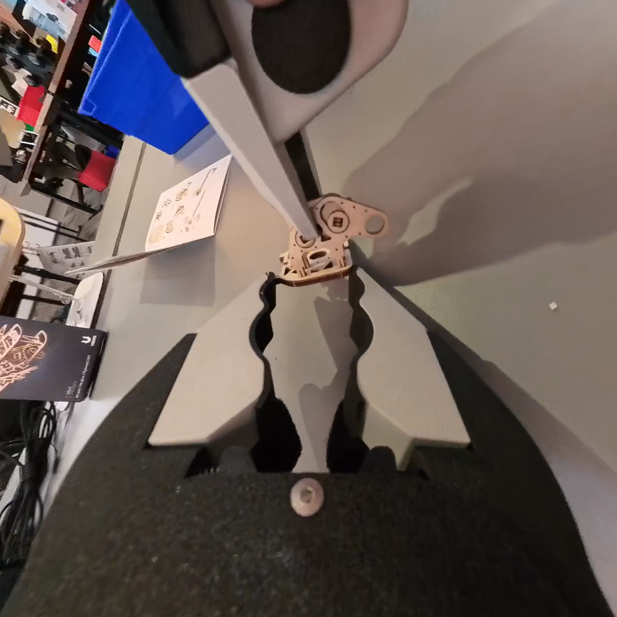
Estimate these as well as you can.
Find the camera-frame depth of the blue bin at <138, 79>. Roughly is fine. 28 centimeters
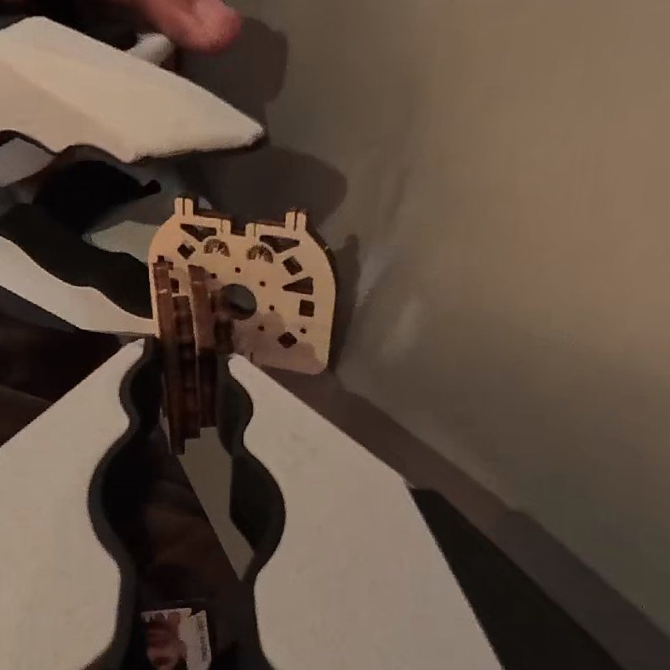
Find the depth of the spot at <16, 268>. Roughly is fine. 20 centimeters
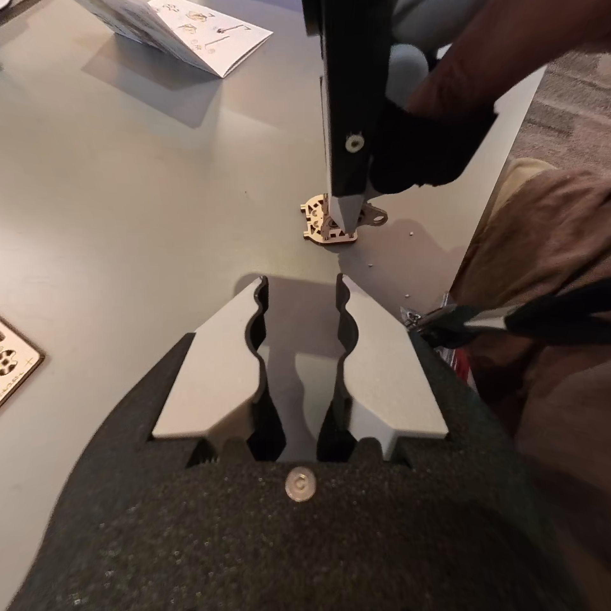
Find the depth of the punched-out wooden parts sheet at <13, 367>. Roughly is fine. 17 centimeters
